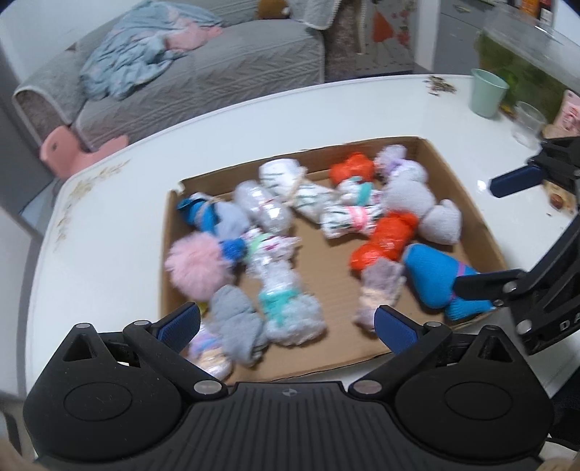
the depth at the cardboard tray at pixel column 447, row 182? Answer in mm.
about 254 mm
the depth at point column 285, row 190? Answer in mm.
about 287 mm
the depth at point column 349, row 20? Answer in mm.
about 786 mm
